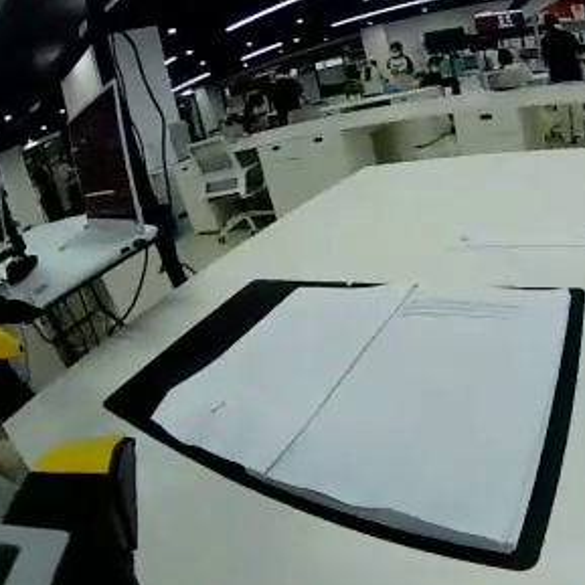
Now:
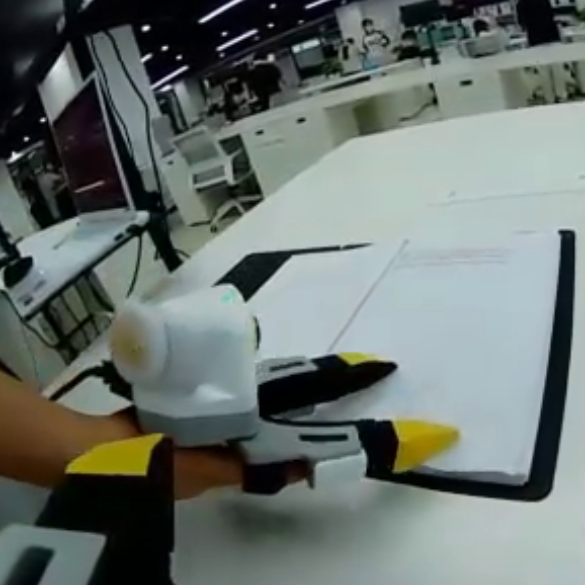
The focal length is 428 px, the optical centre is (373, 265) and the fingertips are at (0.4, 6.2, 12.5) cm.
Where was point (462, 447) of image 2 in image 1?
[451, 509]
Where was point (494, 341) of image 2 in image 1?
[495, 401]
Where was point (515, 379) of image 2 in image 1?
[512, 444]
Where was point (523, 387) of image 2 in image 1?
[519, 453]
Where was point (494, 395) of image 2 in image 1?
[489, 459]
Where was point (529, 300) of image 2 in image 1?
[533, 360]
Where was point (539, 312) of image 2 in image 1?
[542, 374]
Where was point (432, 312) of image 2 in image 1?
[434, 365]
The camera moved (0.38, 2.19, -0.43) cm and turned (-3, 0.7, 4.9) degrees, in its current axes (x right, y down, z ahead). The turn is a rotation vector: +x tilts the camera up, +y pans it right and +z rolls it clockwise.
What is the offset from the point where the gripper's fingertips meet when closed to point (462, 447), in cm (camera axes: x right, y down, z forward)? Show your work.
Same point in image 1: (451, 509)
Lens distortion: too large to triangulate
Depth by eye: about 24.3 cm
Right of the camera: about 5.5 cm
Down from the camera: about 11.2 cm
Offset = (right, down, depth) - fingertips = (5.5, 11.2, 24.3) - (0.4, 6.2, 12.5) = (5.1, 5.0, 11.8) cm
Between the fingers? no
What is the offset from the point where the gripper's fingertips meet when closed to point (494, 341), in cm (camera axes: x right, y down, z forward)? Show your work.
Same point in image 1: (495, 401)
Lens distortion: too large to triangulate
Depth by eye: about 31.8 cm
Right of the camera: about 9.4 cm
Down from the camera: about 5.9 cm
Offset = (right, down, depth) - fingertips = (9.4, 5.9, 31.8) - (0.4, 6.2, 12.5) = (9.0, -0.3, 19.3) cm
Between the fingers? no
